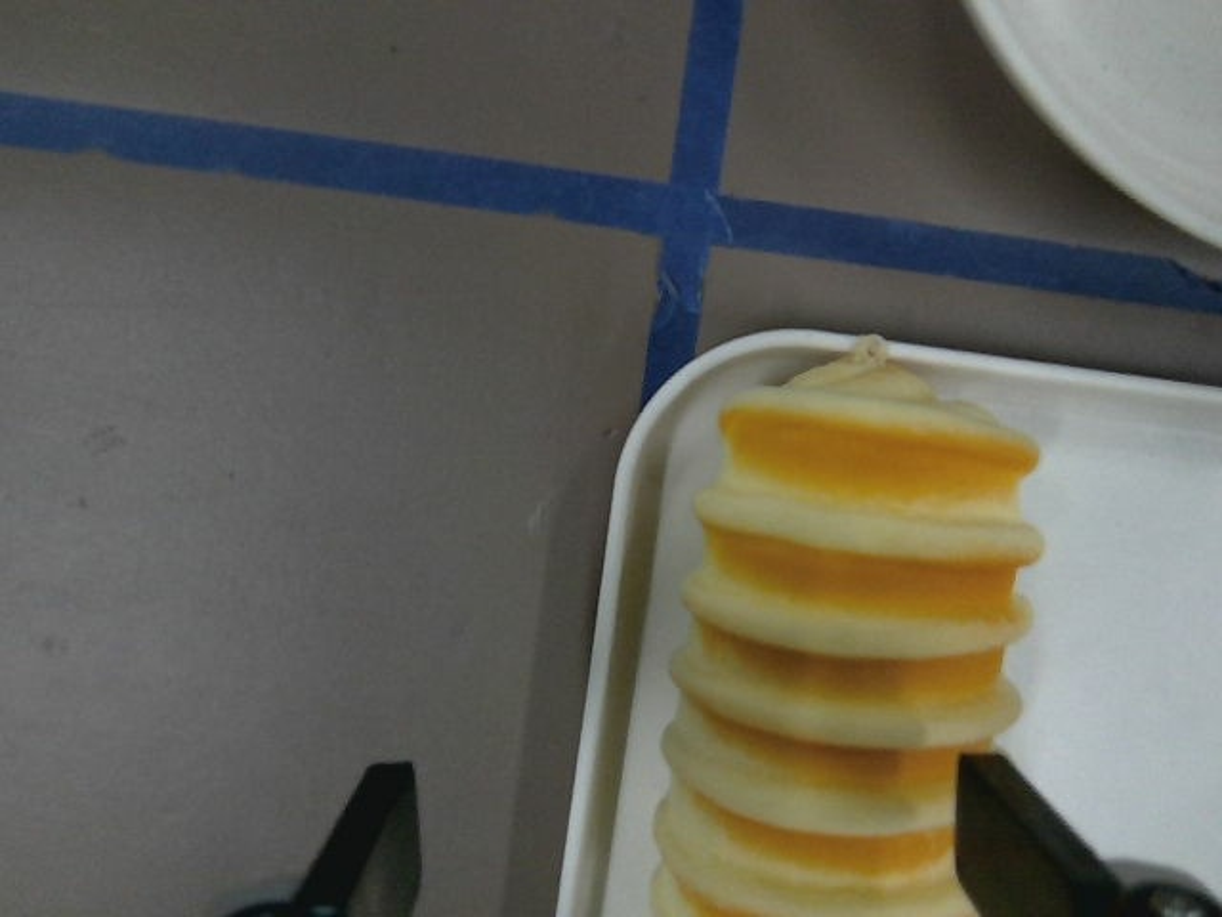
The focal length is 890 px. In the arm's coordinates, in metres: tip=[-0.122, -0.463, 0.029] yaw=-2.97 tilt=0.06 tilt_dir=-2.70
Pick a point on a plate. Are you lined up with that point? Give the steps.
Plate: at (1121, 75)
Going straight down, the gripper lands at: (676, 765)
Error right in the image ≈ 0.092 m
Error up in the image ≈ 0.129 m
Image right, in the arm's axes = (cos(yaw), sin(yaw)) = (cos(-2.97), sin(-2.97)) = (-0.985, -0.171)
Image up, in the arm's axes = (-sin(yaw), cos(yaw)) = (0.171, -0.985)
Move = error right × image right + error up × image up = 0.092 × (-0.985, -0.171) + 0.129 × (0.171, -0.985) = (-0.069, -0.143) m
New position = tip + move = (-0.122, -0.463) + (-0.069, -0.143) = (-0.191, -0.606) m
Length of the move = √((-0.069)² + (-0.143)²) = 0.159 m
Lined up (within 0.02 m)? 0.159 ≥ 0.02, so no
